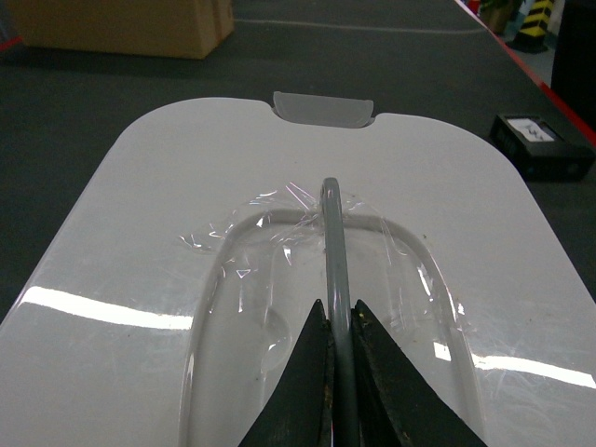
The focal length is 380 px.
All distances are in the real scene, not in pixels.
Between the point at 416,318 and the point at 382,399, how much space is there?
77 millimetres

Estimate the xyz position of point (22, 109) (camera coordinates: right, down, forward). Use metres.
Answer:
(-0.515, -0.225, 0.681)

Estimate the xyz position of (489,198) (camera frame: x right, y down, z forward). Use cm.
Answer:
(9.2, -1.7, 18.8)

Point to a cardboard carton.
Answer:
(121, 24)

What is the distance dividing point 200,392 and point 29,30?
1123mm

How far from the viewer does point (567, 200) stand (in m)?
0.529

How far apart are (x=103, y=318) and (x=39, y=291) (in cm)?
2.8

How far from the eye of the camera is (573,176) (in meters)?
0.559

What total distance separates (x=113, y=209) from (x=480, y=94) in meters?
0.838

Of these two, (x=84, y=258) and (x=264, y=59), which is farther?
(x=264, y=59)

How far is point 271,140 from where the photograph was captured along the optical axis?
0.681ft

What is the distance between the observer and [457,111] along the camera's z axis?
74.2 cm

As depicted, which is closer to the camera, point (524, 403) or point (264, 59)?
point (524, 403)

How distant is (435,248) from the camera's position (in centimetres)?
16.3

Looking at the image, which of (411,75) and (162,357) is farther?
(411,75)

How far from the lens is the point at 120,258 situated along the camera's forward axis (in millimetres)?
149

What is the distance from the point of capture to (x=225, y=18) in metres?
1.033

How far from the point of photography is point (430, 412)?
6.4cm
